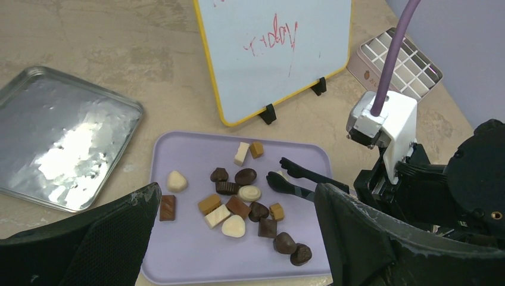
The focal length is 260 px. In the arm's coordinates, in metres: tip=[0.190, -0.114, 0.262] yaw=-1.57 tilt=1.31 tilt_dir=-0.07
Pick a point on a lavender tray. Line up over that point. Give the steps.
Lavender tray: pixel (193, 255)
Spot straight below the gripper: (202, 240)
Gap right in the image: about -0.010 m
Gap up in the image: about -0.020 m
Image right, in the arm's axes = (cos(yaw), sin(yaw)) = (cos(-1.57), sin(-1.57)) = (0.001, -1.000)
Image up, in the arm's axes = (-sin(yaw), cos(yaw)) = (1.000, 0.001)
Move = gap right * image right + gap up * image up = -0.010 * (0.001, -1.000) + (-0.020) * (1.000, 0.001) = (-0.020, 0.010) m
Goal = tip + move = (0.190, -0.114) + (-0.020, 0.010) = (0.170, -0.104) m
Distance to move = sqrt((-0.020)^2 + 0.010^2) = 0.022 m
Lined up before moving (within 0.02 m)? 0.022 >= 0.02, so no
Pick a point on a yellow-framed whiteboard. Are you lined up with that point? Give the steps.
Yellow-framed whiteboard: pixel (276, 42)
Spot straight below the gripper: (202, 240)
Gap right in the image: about 0.081 m
Gap up in the image: about 0.298 m
Image right, in the arm's axes = (cos(yaw), sin(yaw)) = (cos(-1.57), sin(-1.57)) = (0.001, -1.000)
Image up, in the arm's axes = (-sin(yaw), cos(yaw)) = (1.000, 0.001)
Move = gap right * image right + gap up * image up = 0.081 * (0.001, -1.000) + 0.298 * (1.000, 0.001) = (0.298, -0.081) m
Goal = tip + move = (0.190, -0.114) + (0.298, -0.081) = (0.488, -0.195) m
Distance to move = sqrt(0.298^2 + (-0.081)^2) = 0.309 m
Lined up (within 0.02 m)? 0.309 >= 0.02, so no
